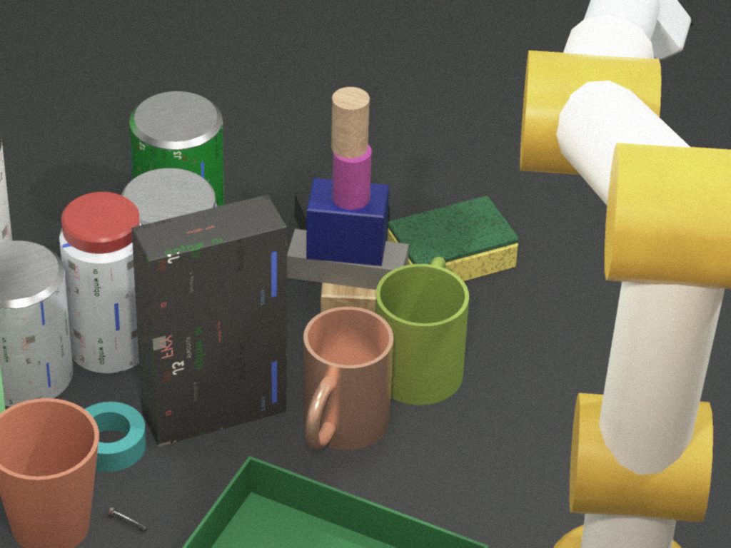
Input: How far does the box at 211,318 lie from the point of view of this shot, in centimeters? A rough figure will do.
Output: 160
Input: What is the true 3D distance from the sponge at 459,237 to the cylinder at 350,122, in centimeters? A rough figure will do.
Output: 18
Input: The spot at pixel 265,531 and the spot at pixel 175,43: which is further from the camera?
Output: spot at pixel 175,43
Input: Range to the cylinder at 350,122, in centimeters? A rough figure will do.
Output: 167
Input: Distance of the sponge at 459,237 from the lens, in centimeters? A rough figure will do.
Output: 180
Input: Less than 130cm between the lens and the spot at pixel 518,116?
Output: no
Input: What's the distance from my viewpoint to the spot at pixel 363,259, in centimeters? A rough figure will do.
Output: 175
